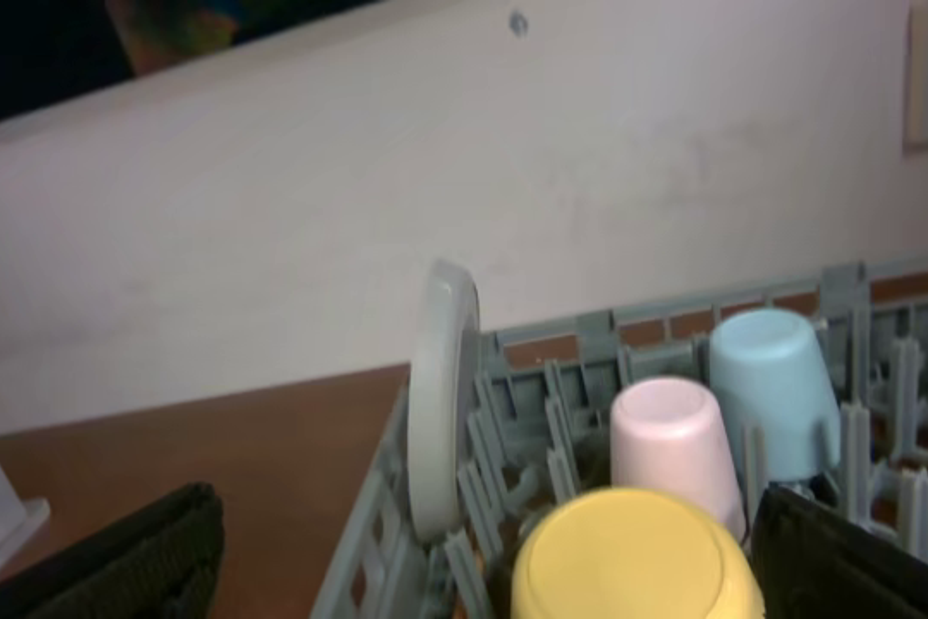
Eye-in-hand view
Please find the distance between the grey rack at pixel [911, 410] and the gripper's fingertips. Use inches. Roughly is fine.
14 inches
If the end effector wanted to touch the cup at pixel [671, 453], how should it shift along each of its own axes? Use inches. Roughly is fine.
4 inches right / 5 inches down / 6 inches forward
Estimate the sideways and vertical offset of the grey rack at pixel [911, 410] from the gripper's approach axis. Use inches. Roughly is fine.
10 inches right / 5 inches down
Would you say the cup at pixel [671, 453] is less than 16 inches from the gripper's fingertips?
Yes
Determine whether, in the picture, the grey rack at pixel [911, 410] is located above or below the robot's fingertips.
Above
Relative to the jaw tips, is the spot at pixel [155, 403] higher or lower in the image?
Higher
